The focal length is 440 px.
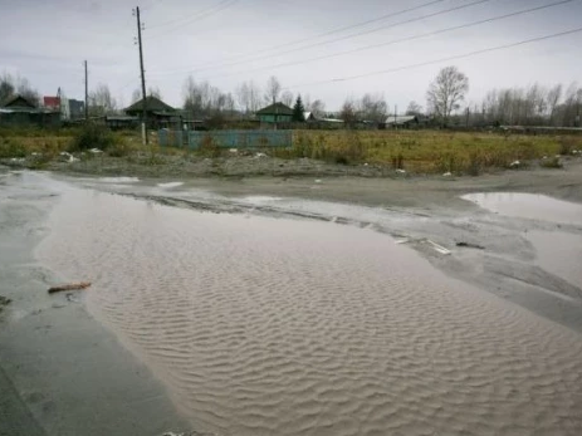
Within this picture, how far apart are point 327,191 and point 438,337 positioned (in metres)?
9.55

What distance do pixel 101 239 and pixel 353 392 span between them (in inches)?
253

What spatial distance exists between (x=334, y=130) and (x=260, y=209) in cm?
5146

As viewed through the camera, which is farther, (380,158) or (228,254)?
(380,158)

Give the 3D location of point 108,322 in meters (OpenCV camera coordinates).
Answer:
(-2.11, 1.21, 5.14)

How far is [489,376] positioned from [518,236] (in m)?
5.71

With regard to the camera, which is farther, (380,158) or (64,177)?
(380,158)

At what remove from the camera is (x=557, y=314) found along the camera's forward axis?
5.62 meters

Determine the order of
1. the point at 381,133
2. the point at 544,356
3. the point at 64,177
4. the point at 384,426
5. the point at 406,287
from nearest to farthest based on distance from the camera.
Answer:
the point at 384,426 → the point at 544,356 → the point at 406,287 → the point at 64,177 → the point at 381,133

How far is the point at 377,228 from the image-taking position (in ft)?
31.9

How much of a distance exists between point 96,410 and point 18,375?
100cm

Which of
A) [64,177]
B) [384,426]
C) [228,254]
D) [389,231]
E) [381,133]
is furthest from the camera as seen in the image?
[381,133]

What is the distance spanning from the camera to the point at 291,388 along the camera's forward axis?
3897 millimetres

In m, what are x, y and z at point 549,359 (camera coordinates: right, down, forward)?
(2.64, 1.45, 4.54)

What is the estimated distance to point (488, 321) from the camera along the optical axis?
213 inches

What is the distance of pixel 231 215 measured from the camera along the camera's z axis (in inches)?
431

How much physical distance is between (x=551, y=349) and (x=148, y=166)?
1825cm

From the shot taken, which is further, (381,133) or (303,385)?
(381,133)

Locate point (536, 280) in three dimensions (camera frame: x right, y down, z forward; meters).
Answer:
(3.70, 0.95, 6.71)

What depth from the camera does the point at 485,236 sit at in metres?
8.99

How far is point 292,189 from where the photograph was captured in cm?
1478

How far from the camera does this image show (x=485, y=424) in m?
3.49

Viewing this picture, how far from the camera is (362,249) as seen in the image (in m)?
8.26
